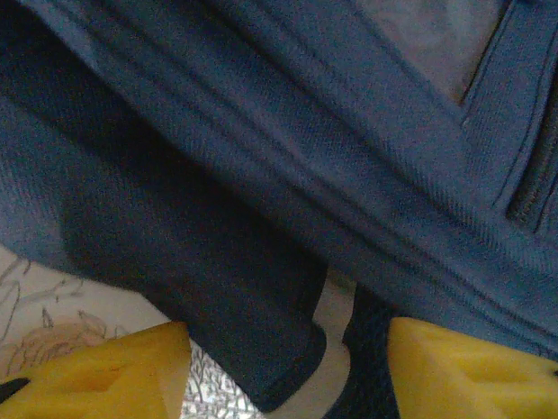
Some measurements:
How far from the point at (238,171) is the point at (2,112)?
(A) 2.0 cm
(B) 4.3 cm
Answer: B
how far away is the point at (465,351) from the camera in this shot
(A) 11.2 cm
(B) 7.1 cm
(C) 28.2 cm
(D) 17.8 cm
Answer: B
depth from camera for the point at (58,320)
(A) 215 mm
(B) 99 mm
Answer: B
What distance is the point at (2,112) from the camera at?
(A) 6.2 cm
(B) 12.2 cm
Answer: A
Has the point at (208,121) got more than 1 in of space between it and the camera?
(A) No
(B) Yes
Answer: B
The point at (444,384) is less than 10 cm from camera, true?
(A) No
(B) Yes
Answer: B
